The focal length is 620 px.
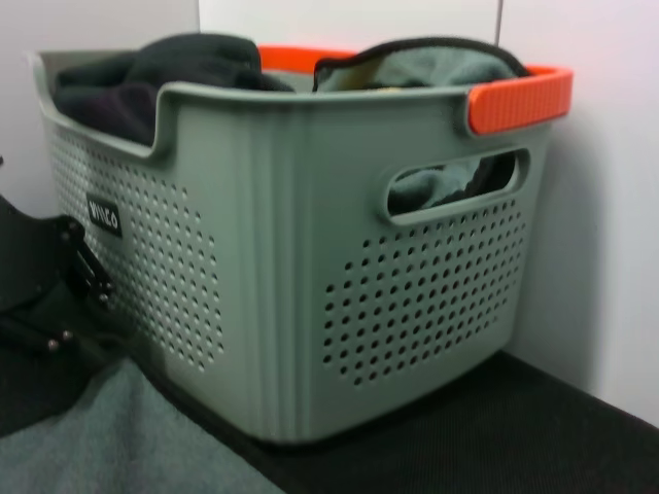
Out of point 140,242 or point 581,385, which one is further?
point 581,385

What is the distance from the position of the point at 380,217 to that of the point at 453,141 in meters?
0.06

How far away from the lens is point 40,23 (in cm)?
63.1

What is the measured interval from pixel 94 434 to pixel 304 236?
0.586ft

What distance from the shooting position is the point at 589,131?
1.436 feet

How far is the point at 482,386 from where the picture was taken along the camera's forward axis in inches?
16.43

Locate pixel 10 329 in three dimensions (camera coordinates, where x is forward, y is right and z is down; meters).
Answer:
(0.368, -0.191, 0.048)

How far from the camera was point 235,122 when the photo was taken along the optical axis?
28.1cm

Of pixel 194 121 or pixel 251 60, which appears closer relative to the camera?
pixel 194 121

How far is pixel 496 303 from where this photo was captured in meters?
0.43

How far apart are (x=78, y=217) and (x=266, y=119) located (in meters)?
0.25

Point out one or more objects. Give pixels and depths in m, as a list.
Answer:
- storage box [279,279]: 0.306 m

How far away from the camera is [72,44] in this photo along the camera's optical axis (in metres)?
0.66

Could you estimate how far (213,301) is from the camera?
338 millimetres

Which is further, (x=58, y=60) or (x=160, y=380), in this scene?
(x=58, y=60)

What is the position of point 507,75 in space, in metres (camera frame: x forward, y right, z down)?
(0.424, 0.115, -0.117)

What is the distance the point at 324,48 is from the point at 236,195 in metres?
0.36

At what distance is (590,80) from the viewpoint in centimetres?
43.0
